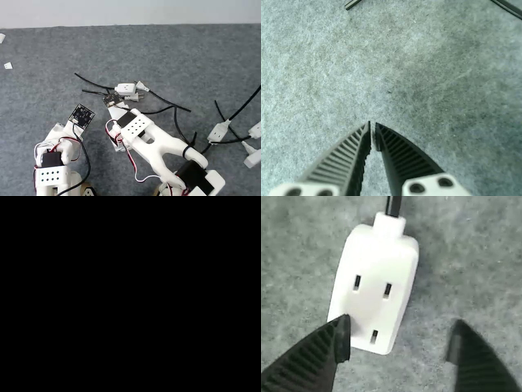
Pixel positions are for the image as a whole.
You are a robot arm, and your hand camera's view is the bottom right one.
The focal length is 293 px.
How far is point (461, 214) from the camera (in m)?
0.122
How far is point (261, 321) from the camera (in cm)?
14.5
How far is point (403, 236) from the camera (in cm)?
11.8
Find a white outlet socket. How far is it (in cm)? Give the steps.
Location: (372, 289)
Opposite edges: (336, 271), (411, 291)
Size in the image = √((411 - 336)² + (291 - 271)²) = 78 px
Physical size ≈ 3.2 cm
Depth = focal length × physical size / size in the image = 293 × 3.2 / 78 = 12.0 cm
